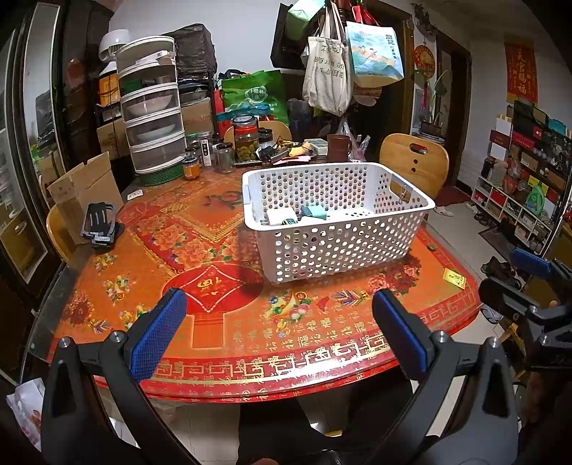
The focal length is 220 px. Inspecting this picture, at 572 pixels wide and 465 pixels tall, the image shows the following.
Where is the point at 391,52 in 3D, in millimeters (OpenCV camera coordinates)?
(526, -805, 691)

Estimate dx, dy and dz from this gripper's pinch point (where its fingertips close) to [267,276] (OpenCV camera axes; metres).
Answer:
(-0.019, 0.047, 0.208)

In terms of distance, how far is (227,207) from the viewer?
575mm

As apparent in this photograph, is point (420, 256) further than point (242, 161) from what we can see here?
No

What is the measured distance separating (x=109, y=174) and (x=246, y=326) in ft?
2.118

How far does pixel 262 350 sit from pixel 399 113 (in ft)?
7.870

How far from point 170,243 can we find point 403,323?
488 mm

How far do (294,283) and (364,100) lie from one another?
1070 mm

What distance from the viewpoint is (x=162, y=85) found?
61.1cm

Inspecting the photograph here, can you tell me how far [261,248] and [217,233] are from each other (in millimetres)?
217

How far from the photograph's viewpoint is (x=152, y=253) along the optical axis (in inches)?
16.83

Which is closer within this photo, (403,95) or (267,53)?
(267,53)

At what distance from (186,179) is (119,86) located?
492 millimetres

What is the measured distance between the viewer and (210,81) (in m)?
1.027

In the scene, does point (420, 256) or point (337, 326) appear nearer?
point (337, 326)

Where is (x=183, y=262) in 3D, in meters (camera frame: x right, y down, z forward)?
(-0.191, 0.075, 0.406)

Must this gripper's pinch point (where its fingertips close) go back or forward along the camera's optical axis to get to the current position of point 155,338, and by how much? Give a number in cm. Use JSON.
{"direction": "back", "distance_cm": 6.0}

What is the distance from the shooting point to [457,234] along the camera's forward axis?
150.7cm

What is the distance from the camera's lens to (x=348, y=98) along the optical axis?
899mm

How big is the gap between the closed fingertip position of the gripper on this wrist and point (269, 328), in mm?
194

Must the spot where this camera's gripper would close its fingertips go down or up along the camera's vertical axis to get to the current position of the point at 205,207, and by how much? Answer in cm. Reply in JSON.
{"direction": "up", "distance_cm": 8.1}

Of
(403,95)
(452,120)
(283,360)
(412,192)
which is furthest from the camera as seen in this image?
(452,120)

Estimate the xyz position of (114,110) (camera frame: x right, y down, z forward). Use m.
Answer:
(-1.014, -0.697, 0.923)

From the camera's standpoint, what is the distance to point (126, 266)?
15.38 inches

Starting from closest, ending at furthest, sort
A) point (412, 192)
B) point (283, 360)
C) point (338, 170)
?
point (283, 360), point (412, 192), point (338, 170)

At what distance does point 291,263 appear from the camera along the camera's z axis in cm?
31.2

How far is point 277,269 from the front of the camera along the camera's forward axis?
31.9cm
